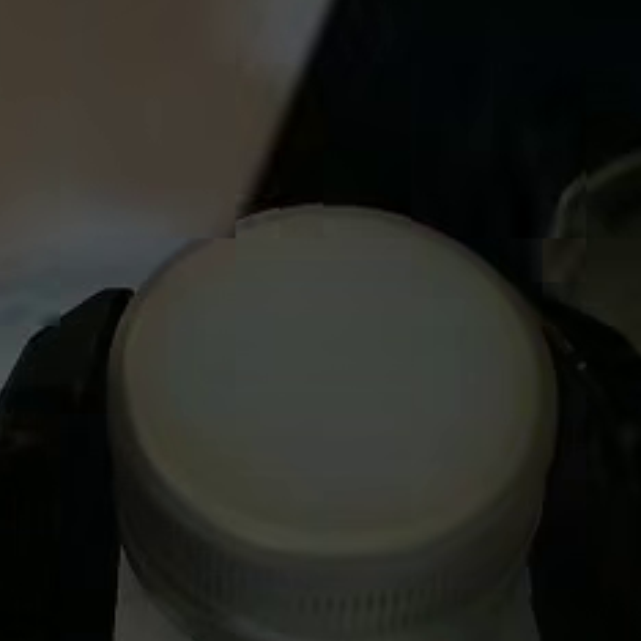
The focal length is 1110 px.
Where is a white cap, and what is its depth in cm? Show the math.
Position in the image: (335, 401)
Edges: (113, 443), (551, 443)
Apparent span = 551 - 113 = 438 px
Actual span ≈ 3.3 cm
Depth = focal length * actual span / apparent span = 1110 * 3.3 / 438 = 8.4 cm
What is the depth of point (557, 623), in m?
0.085
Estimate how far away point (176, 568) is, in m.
0.083
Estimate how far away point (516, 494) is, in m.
0.082
